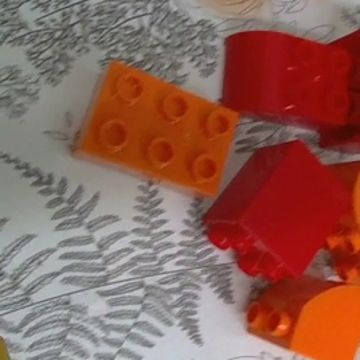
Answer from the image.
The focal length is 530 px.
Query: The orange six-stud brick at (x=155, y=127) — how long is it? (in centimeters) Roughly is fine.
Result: 5
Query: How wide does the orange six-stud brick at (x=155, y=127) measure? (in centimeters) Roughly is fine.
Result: 3
